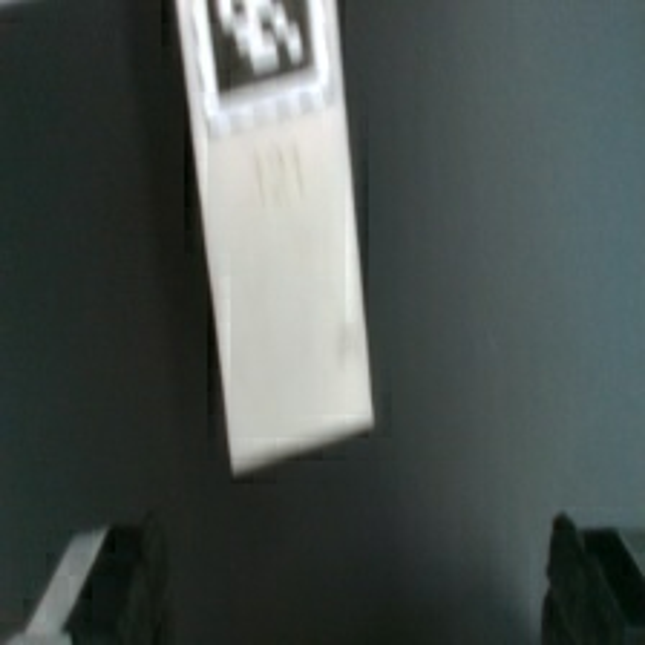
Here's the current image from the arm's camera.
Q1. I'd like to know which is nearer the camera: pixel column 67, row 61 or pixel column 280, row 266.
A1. Pixel column 280, row 266

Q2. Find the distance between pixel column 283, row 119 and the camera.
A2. Approx. 9.1 centimeters

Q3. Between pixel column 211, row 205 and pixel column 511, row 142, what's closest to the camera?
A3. Pixel column 211, row 205

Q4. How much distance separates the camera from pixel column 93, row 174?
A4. Approx. 11.8 centimeters

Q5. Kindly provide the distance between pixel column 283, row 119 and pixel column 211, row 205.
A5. Approx. 1.7 centimeters

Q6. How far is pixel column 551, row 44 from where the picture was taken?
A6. Approx. 12.5 centimeters

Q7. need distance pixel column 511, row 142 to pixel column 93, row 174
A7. Approx. 11.1 centimeters

